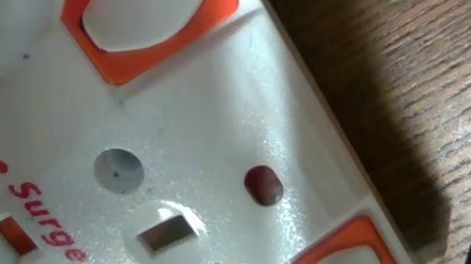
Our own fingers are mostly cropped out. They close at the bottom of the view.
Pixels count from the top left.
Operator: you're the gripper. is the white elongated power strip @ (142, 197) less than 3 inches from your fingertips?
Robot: yes
